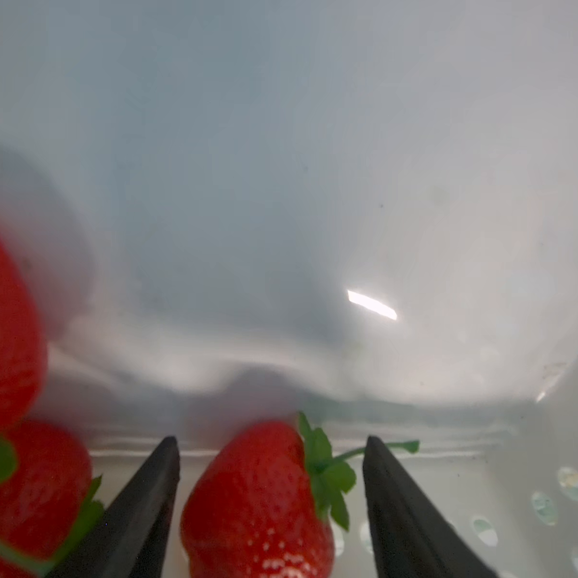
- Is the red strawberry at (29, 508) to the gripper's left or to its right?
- That's left.
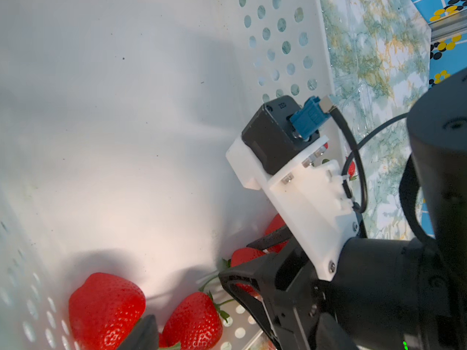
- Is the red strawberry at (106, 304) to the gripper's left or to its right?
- That's left.
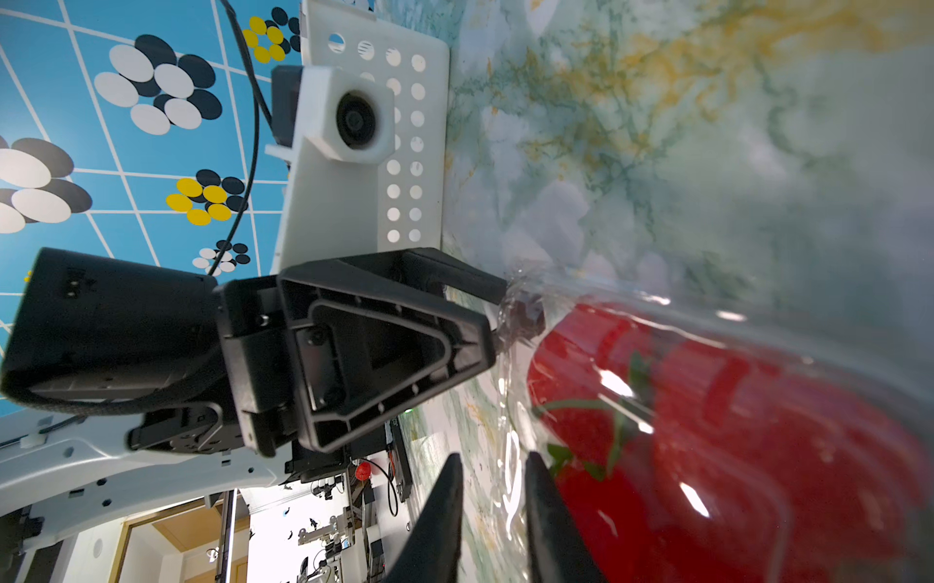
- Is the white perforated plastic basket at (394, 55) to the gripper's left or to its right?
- That's left.
